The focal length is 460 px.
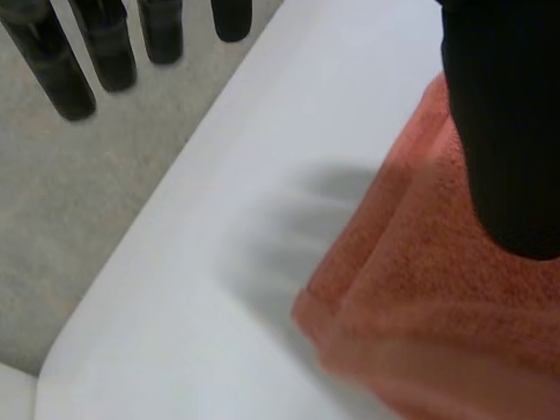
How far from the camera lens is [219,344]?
0.805ft

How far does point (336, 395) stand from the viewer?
0.166 m

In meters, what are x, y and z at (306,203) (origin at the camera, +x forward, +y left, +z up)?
(0.256, -0.014, 0.004)

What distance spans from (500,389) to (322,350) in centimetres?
7.3

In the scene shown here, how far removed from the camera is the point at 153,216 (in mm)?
488

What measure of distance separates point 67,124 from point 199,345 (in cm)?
35.3

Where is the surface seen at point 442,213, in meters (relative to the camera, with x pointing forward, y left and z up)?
(0.174, -0.061, -0.001)

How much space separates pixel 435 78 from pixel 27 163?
1.449ft

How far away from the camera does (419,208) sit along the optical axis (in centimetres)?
18.5

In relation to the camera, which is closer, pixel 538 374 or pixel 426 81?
pixel 538 374

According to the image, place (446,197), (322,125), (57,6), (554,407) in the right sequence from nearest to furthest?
(554,407) → (446,197) → (322,125) → (57,6)

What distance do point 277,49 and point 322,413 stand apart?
0.391m

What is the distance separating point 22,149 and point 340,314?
0.440 meters

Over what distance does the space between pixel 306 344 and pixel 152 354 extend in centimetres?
15.3

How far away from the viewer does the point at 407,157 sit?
20.8 centimetres

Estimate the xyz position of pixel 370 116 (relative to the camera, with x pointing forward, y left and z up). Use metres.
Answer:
(0.255, -0.050, 0.052)

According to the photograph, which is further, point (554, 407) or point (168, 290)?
point (168, 290)

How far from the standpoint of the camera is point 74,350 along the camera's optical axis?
17.62 inches

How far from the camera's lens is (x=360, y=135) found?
0.252 meters

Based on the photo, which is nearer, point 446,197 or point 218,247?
point 446,197

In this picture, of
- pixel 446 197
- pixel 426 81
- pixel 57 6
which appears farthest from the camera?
pixel 57 6

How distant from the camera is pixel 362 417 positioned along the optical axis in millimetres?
152

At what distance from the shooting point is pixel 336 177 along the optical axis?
24.7 centimetres
